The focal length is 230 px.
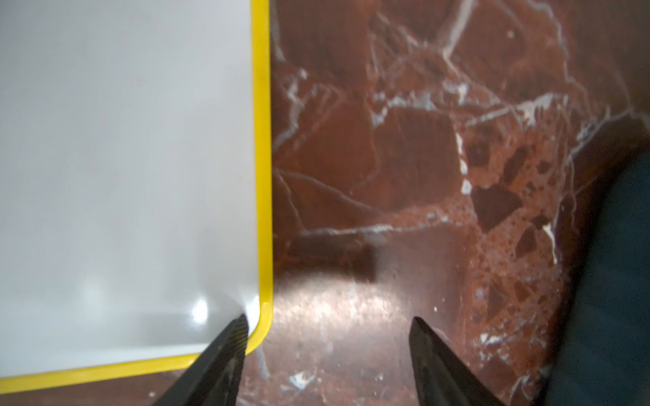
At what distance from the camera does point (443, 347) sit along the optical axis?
7.6 centimetres

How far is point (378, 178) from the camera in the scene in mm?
99

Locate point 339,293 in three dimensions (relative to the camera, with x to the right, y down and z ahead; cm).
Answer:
(0.8, 4.0, 10.8)

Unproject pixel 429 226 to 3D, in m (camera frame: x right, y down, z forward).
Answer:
(0.051, 0.011, 0.110)

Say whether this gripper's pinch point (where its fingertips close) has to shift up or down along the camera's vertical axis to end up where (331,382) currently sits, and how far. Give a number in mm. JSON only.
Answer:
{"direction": "down", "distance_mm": 38}

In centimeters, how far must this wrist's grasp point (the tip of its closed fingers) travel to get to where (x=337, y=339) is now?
2.3

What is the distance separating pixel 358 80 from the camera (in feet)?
0.29

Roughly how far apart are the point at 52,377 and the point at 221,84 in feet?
0.41

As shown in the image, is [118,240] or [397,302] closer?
[118,240]

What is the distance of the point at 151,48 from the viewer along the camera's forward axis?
0.239ft

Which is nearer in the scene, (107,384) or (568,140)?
(107,384)

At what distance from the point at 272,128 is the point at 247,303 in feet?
0.23

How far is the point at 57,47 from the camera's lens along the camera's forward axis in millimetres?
66

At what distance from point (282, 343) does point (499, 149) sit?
0.13 m

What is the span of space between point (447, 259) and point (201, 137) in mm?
123

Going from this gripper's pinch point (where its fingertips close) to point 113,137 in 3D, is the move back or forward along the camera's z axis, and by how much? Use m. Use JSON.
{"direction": "back", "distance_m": 0.019}

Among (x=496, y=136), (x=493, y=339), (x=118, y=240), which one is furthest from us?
(x=493, y=339)

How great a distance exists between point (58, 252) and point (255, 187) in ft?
0.23

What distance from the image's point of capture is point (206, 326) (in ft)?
0.32

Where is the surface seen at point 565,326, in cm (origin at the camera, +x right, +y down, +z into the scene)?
(15.8, 7.6, 14.8)

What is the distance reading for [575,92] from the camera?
11.0 cm

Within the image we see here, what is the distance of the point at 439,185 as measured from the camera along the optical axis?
4.17 inches

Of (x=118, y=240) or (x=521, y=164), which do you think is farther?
(x=521, y=164)

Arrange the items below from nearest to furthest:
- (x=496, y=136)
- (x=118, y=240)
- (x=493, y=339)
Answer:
(x=118, y=240)
(x=496, y=136)
(x=493, y=339)

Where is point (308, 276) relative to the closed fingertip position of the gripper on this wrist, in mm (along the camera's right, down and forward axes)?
(-7, -19, 8)

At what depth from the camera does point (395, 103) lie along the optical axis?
0.307 ft

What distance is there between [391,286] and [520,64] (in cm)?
11.1
